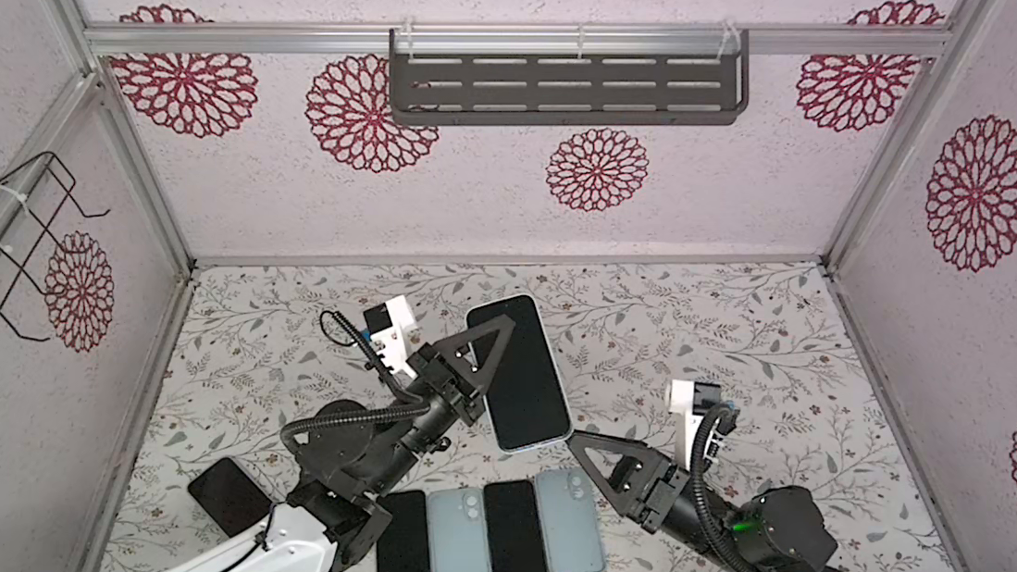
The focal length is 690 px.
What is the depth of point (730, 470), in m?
0.986
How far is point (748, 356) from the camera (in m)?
1.110
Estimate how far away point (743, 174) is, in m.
1.149
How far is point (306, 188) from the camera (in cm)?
115.4
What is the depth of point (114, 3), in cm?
91.4
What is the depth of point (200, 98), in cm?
102.4
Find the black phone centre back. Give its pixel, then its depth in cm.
(518, 553), 88.9 cm
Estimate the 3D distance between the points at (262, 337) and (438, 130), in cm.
43.8
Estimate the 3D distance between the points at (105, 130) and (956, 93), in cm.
123.6
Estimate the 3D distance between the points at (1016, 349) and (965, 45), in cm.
41.7
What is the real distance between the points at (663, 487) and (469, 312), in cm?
24.3
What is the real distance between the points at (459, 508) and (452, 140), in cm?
56.9
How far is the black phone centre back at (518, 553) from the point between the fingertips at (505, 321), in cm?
36.4
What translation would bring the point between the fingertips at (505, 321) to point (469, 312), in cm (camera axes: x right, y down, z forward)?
-3.6, -0.9, 0.0
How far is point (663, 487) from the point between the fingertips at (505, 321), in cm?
21.3
